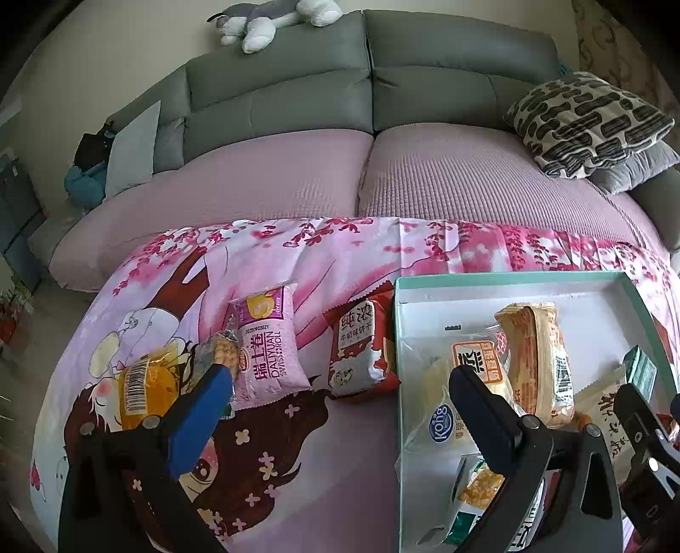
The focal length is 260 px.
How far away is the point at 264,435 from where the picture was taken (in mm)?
163

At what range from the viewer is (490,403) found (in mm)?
75

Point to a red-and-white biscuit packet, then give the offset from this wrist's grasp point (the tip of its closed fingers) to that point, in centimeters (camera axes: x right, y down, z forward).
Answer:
[362,344], offset (1.5, -0.1, 3.5)

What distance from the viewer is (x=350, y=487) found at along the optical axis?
0.13m

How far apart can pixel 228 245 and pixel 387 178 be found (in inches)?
11.11

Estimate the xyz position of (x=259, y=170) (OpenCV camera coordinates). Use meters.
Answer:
(-0.176, -0.270, 0.513)

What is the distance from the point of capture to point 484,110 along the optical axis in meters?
0.57

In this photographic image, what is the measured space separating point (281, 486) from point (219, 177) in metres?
0.62

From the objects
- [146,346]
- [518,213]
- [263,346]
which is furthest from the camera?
[518,213]

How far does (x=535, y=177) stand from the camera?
334mm

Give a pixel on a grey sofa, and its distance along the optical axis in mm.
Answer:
(370, 98), 685 mm

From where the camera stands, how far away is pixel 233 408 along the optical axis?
0.571 ft

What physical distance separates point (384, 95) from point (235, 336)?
850 millimetres

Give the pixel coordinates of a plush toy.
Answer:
(273,17)

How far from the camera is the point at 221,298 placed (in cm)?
24.8

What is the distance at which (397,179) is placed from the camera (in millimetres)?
395

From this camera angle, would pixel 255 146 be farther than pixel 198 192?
Yes

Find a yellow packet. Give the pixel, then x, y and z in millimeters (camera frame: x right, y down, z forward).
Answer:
(147, 387), at (-145, 71, 149)

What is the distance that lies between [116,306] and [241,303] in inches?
9.22

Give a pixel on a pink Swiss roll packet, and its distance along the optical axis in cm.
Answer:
(268, 348), 17.7 cm

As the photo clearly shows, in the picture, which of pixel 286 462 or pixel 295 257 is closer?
pixel 286 462

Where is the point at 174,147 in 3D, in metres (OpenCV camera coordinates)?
(-0.715, -0.633, 0.839)
